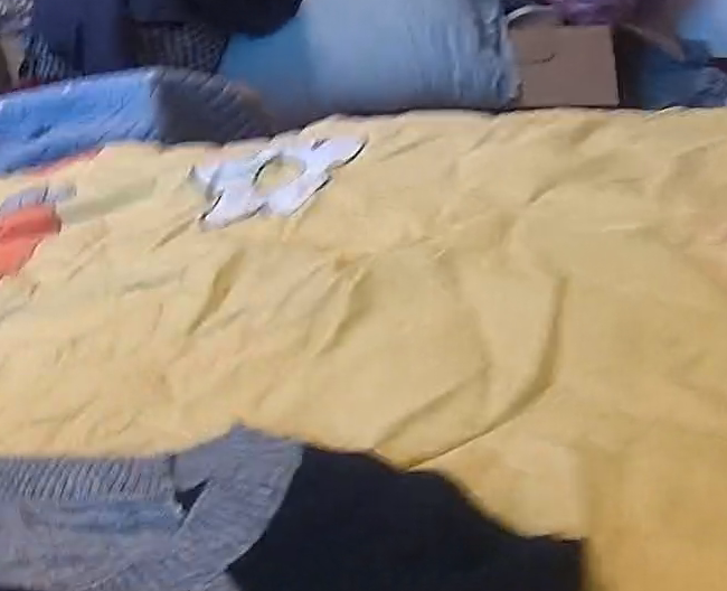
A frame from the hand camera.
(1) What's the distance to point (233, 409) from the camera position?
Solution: 31.8 centimeters
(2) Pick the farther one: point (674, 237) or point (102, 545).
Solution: point (674, 237)
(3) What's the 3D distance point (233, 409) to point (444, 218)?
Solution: 14.5 centimeters
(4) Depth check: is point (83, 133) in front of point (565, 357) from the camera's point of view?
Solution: no
